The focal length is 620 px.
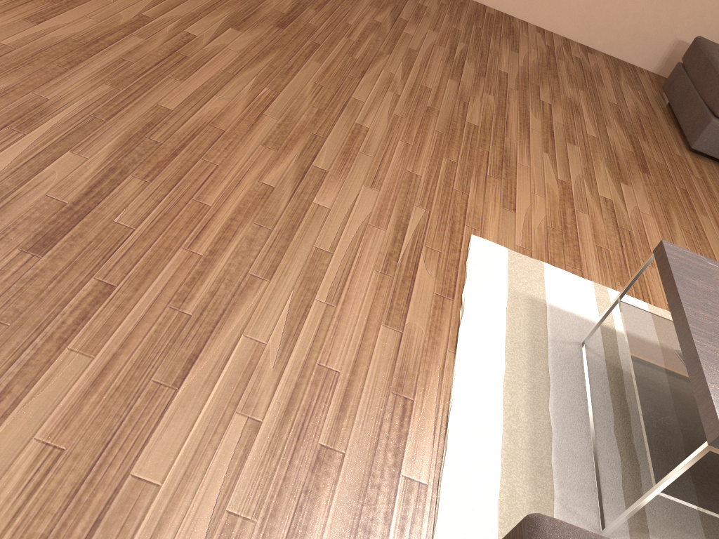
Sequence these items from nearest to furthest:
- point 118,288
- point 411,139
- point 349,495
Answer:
point 349,495 → point 118,288 → point 411,139

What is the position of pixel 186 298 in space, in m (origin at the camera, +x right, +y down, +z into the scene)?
(-0.57, 0.10, 2.06)

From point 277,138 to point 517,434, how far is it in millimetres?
1764

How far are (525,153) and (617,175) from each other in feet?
2.15

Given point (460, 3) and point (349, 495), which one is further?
point (460, 3)

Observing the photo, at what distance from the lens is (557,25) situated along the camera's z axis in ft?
19.6

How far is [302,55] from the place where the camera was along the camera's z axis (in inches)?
150

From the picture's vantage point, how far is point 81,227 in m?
2.16

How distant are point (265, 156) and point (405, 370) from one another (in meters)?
1.27

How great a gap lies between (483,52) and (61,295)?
3.97m

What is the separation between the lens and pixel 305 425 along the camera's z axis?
6.02 feet

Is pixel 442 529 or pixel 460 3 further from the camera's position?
pixel 460 3

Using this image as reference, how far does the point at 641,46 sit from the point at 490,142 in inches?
128

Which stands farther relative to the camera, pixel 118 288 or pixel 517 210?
pixel 517 210

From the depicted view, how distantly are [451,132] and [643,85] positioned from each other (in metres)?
2.94

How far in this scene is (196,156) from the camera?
2681 millimetres

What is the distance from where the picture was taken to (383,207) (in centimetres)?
283

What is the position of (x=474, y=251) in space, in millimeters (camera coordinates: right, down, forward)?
(511, -80, 2774)

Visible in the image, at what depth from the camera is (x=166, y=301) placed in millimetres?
2025

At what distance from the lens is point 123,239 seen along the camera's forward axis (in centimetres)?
218

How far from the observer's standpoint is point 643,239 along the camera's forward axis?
133 inches

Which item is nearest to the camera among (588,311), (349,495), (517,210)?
(349,495)

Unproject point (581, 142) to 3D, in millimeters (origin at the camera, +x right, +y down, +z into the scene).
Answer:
(1476, -849, 4148)
